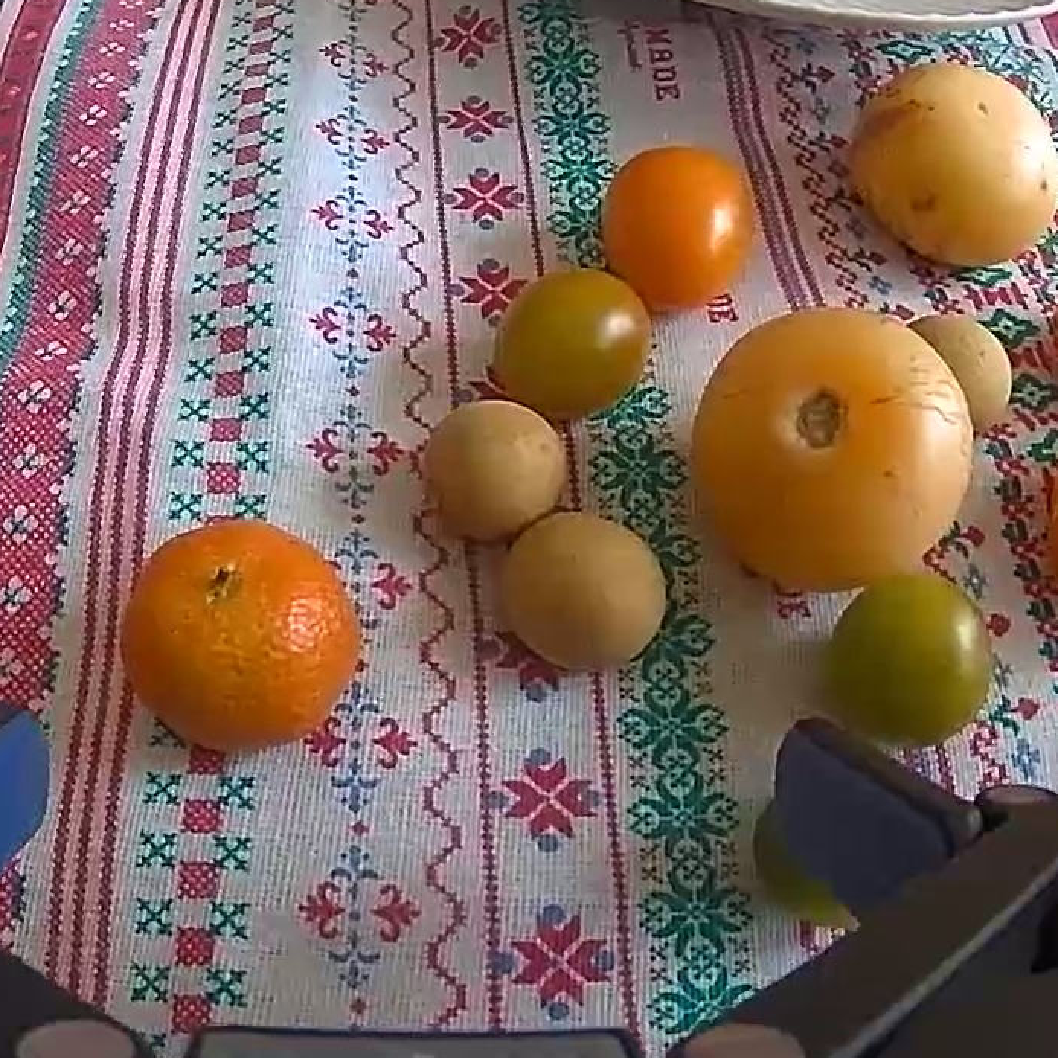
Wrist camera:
Q: When swapping the mandarin located at column 243, row 633 and the big yellow-orange fruit located at column 833, row 447, which object travels toward the right of the frame: the big yellow-orange fruit located at column 833, row 447 or the mandarin located at column 243, row 633?
A: the mandarin
Q: If the two objects switched spots, which would shift left in the camera's view, the big yellow-orange fruit located at column 833, row 447 or the mandarin located at column 243, row 633?
A: the big yellow-orange fruit
Q: If a loop walks image rows from top to bottom, which of the big yellow-orange fruit located at column 833, row 447 or the pale yellow fruit located at column 955, row 160 does it hit last?
A: the big yellow-orange fruit
Q: Which side edge, left or right, would the pale yellow fruit located at column 955, row 160 leave the frame through if it took the shortest horizontal path out?
A: right
Q: For someone behind the camera facing the same way, is the pale yellow fruit located at column 955, row 160 on their right-hand side?
A: yes
